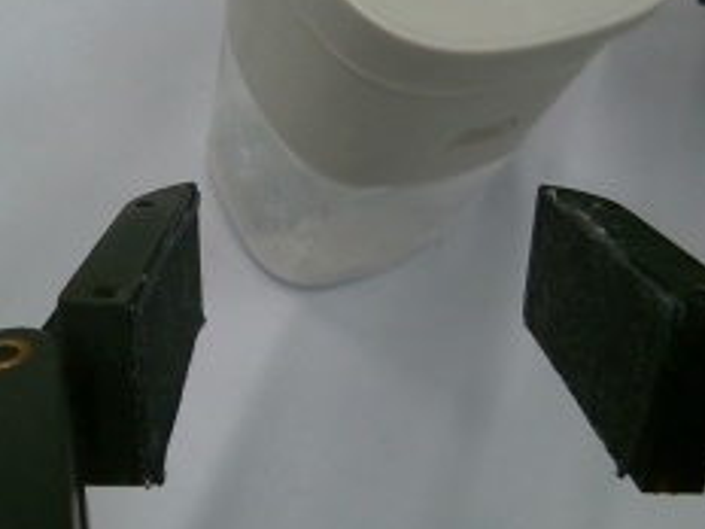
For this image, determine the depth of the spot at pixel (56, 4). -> 22.7 cm
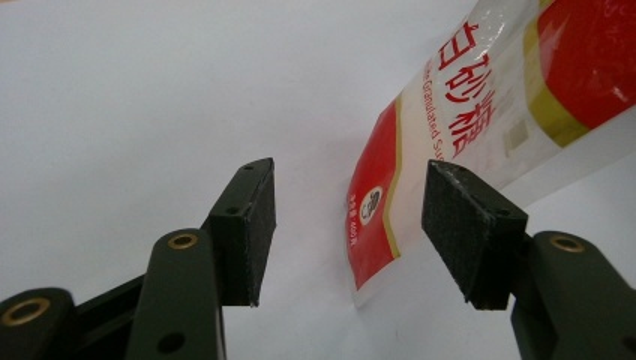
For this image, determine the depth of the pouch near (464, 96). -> 13.6 cm
